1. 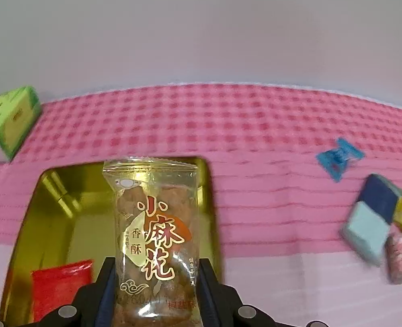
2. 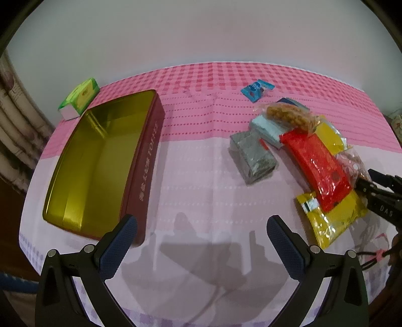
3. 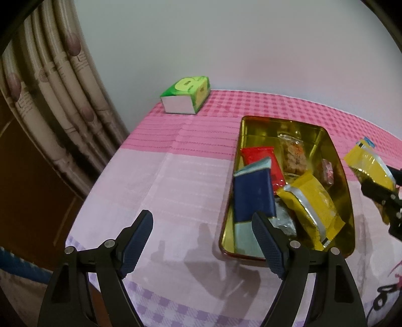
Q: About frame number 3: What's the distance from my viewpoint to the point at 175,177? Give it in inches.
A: About 10.4 inches.
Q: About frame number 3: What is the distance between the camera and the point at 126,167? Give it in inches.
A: About 11.8 inches.
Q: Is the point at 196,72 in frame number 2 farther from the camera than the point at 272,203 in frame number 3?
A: Yes.
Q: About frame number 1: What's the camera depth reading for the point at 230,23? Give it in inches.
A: About 13.7 inches.
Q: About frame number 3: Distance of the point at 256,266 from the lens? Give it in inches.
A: About 6.2 inches.
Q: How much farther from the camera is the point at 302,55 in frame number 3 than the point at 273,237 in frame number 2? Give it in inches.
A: 7.5 inches.
